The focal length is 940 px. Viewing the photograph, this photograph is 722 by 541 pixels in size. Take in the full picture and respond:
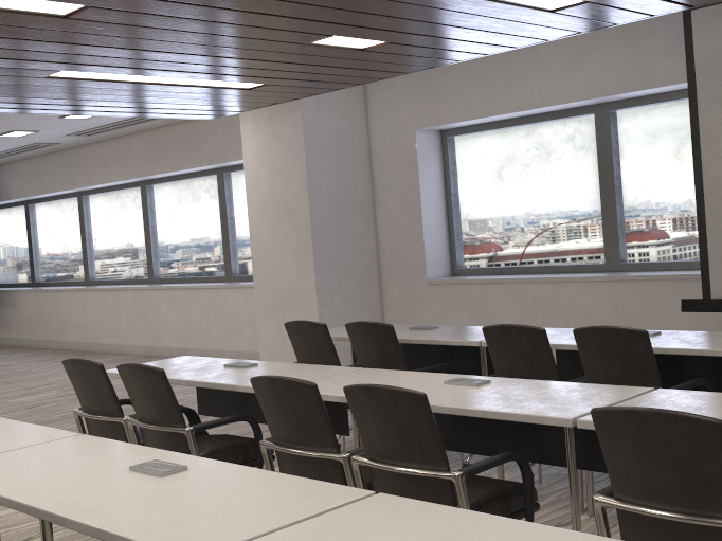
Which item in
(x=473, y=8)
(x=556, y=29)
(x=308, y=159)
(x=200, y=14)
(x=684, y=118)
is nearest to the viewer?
(x=200, y=14)

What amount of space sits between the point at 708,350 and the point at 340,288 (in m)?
4.93

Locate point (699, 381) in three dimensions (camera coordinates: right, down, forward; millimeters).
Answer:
(1548, 508, 4328)

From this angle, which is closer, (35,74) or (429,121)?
(35,74)

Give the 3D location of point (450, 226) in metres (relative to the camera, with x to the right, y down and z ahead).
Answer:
(0.87, -0.43, 9.11)

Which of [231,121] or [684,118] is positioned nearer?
[684,118]

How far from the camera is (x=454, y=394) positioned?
3716mm

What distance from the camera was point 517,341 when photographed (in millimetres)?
4615

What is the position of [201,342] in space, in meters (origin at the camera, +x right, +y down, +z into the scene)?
(-1.96, 0.88, 11.53)

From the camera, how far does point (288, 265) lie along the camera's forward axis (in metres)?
8.93

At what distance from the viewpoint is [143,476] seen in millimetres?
2789

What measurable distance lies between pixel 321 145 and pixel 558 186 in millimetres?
2215

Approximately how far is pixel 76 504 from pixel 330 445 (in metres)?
1.16

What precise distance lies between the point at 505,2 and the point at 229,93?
260cm

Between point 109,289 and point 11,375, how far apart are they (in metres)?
1.93

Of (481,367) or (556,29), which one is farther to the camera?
(481,367)

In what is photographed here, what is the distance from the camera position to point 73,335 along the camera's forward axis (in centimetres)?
1376

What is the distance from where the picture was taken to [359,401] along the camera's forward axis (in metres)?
3.26

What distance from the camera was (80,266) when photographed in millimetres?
14280

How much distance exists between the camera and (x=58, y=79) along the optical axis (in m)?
5.43

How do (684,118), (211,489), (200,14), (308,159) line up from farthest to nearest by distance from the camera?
(308,159) → (684,118) → (200,14) → (211,489)

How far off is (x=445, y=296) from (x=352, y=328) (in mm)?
3447

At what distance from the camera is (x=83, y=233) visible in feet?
46.1
